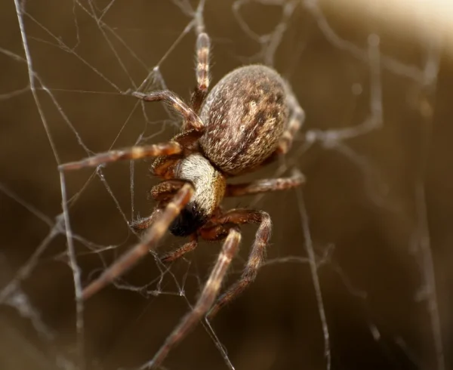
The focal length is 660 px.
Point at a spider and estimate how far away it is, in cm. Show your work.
Location: (204, 175)
Opposite edges: (143, 368), (249, 66)
Apparent size = sqrt((249 - 143)^2 + (368 - 66)^2) = 320 px
True size: about 1.7 cm
Depth = focal length * true size / apparent size = 660 * 1.7 / 320 = 3.5 cm
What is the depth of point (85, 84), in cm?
4.0
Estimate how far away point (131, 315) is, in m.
0.043
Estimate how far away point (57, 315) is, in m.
0.043
